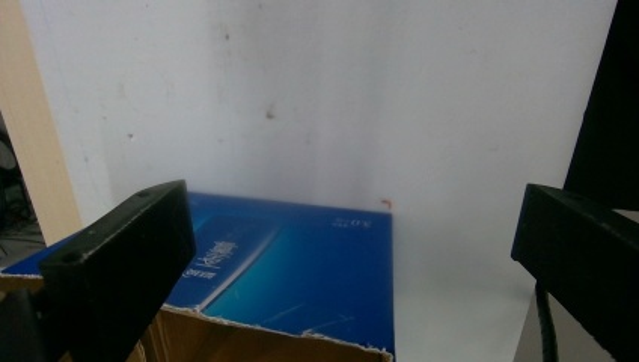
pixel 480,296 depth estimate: 12.8 inches.
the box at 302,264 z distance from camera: 9.1 inches.
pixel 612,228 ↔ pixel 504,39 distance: 9.2 inches.
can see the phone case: False.
